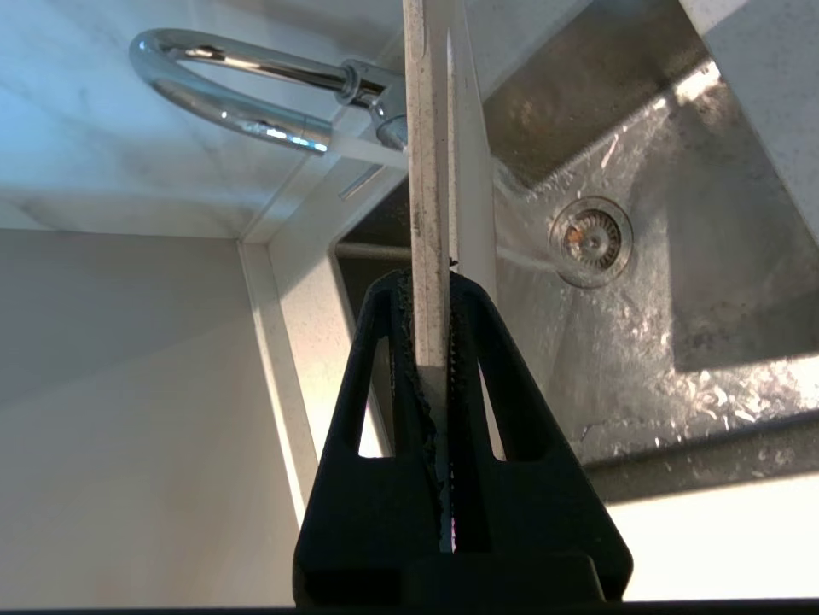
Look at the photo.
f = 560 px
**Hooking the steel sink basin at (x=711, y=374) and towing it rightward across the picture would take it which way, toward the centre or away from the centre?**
Away from the centre.

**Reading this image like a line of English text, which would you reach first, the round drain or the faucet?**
The faucet.

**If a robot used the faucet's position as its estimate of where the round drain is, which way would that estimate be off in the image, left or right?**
Left.

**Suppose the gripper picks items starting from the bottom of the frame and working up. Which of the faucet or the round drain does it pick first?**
The round drain.

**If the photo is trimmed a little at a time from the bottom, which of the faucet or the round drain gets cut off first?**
The round drain.

